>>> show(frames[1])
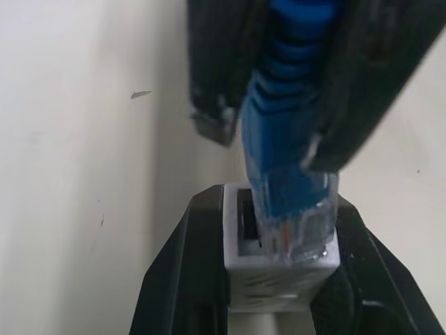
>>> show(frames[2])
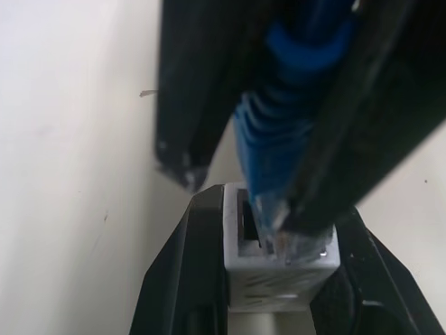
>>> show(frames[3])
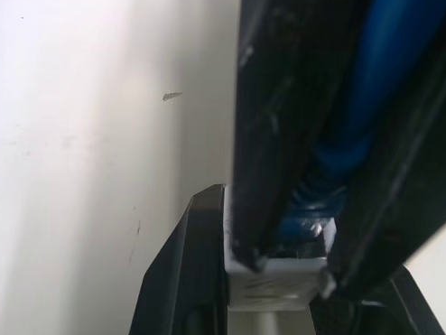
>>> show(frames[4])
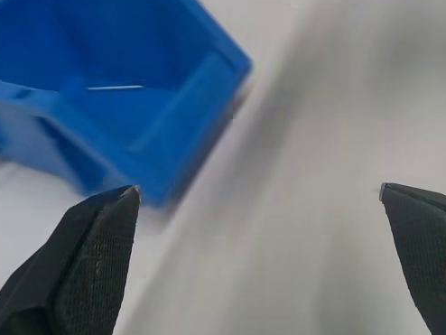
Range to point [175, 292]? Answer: roughly 16.8 cm
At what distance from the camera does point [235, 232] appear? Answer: roughly 18.4 cm
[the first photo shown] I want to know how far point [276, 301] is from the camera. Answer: roughly 7.7 cm
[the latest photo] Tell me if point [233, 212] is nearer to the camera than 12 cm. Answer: no
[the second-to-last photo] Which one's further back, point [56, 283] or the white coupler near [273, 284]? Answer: point [56, 283]
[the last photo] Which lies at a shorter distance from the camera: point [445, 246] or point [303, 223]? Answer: point [445, 246]
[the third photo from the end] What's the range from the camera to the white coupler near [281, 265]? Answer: roughly 6.3 cm
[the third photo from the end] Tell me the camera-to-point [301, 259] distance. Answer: roughly 6.3 cm
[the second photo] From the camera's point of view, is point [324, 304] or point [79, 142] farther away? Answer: point [79, 142]
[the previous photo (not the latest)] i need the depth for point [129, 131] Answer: roughly 11.9 cm
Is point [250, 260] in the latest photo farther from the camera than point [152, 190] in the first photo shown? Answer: yes
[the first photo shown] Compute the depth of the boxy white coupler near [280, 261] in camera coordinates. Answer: roughly 6.3 cm
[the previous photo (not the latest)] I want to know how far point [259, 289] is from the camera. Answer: roughly 7.2 cm
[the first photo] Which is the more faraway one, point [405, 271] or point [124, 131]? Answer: point [124, 131]
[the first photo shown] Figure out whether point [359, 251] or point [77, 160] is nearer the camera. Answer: point [359, 251]
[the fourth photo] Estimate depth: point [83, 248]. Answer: roughly 6.8 cm
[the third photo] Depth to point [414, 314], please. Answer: roughly 6.0 cm
